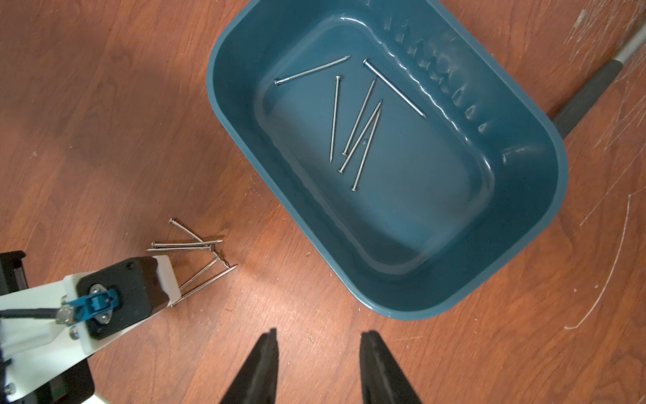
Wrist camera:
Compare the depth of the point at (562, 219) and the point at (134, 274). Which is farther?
the point at (562, 219)
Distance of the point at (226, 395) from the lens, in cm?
6.8 cm
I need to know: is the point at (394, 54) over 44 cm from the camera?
no
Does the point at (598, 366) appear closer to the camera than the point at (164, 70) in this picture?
yes
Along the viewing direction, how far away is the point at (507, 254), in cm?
16.3 cm
